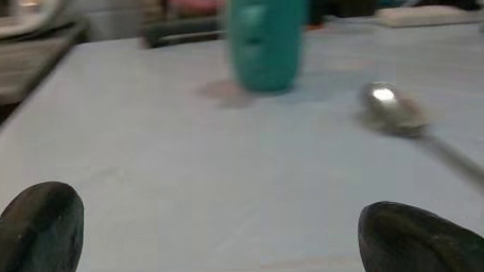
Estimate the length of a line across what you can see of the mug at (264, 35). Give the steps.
Real span ~ 7.8 cm
Edges: (222, 29), (302, 42)
Span in the image = sqrt((302 - 222)**2 + (42 - 29)**2) = 81 px
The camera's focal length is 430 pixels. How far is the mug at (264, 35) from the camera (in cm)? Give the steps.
Depth = focal length * real span / span in the image = 430 * 7.8 / 81 = 41.4 cm
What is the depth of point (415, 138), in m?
0.307
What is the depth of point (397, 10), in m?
0.752
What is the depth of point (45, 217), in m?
0.080
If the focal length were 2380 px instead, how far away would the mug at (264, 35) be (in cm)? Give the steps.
Depth = focal length * real span / span in the image = 2380 * 7.8 / 81 = 229.2 cm
